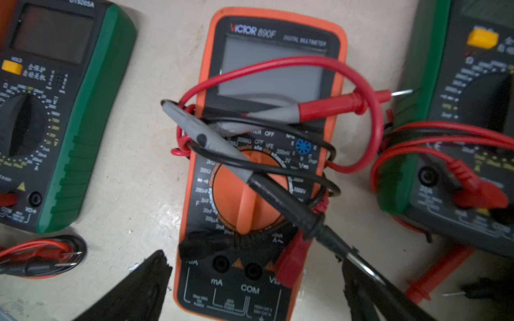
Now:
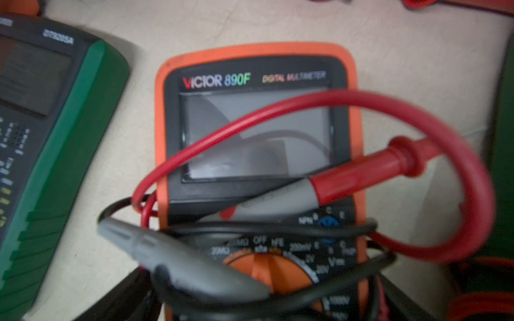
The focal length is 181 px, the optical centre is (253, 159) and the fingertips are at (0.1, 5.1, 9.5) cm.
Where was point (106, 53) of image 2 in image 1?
[119, 15]
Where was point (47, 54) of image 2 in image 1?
[73, 17]
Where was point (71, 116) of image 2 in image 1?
[98, 63]
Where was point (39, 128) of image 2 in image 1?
[75, 73]
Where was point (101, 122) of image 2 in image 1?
[118, 72]
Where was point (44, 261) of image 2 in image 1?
[85, 180]
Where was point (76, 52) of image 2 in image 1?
[97, 13]
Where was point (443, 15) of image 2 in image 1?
out of view
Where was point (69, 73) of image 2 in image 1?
[93, 30]
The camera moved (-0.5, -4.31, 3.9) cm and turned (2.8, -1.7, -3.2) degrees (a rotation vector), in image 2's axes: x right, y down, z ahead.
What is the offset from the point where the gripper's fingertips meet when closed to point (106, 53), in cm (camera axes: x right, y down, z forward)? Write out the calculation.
In image 1: (119, 15)
Lens distortion: small
Corrected for the turn = (119, 15) rotated by (-2.8, 1.7, 3.2) degrees = (139, 25)
Shift in x = 139 - 106 = 33 px
Pixels from centre = 139 - 253 = -114 px
Depth = (focal length * move right - pixels from centre * move ahead) / shift = (181 * (-0.5) - (-114) * 3.9) / 33 = (-90.5 - (-444.6)) / 33 = 354.1 / 33 = 10.7 cm
Right of the camera ≈ -8.7 cm
Down from the camera ≈ -5.8 cm
From the fingertips = (right, down, depth) - fingertips = (-8.7, -5.8, 10.7) - (0.1, 5.1, 9.5) = (-8.8, -10.9, 1.2) cm
Is that point where the fingertips would close? no
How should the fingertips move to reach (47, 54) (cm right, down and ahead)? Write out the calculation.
In image 1: (73, 17)
Lens distortion: small
Corrected for the turn = (73, 17) rotated by (-2.8, 1.7, 3.2) degrees = (97, 25)
Shift in x = 97 - 47 = 50 px
Pixels from centre = 97 - 253 = -156 px
Depth = (focal length * move right - pixels from centre * move ahead) / shift = (181 * (-0.5) - (-156) * 3.9) / 50 = (-90.5 - (-608.4)) / 50 = 517.9 / 50 = 10.4 cm
Right of the camera ≈ -11.9 cm
Down from the camera ≈ -5.6 cm
From the fingertips = (right, down, depth) - fingertips = (-11.9, -5.6, 10.4) - (0.1, 5.1, 9.5) = (-12.0, -10.7, 0.9) cm
Is that point where the fingertips would close? no
